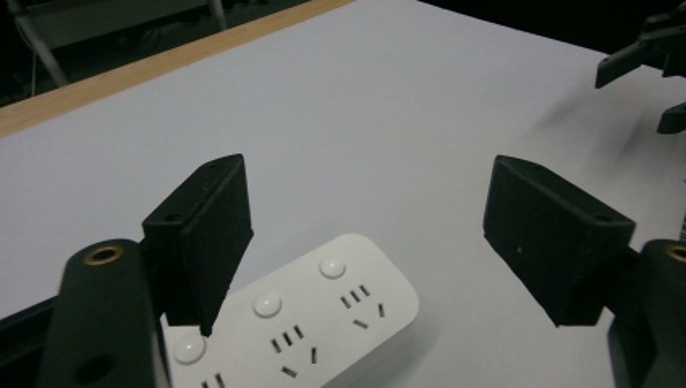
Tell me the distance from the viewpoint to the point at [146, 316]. approx. 5.5 cm
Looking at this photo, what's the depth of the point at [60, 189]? approx. 29.0 cm
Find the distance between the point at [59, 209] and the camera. approx. 27.5 cm
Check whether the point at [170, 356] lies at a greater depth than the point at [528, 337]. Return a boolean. false
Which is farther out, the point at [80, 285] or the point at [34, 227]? the point at [34, 227]
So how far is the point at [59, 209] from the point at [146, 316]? approx. 29.3 cm
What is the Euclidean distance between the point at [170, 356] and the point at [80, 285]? approx. 13.0 cm
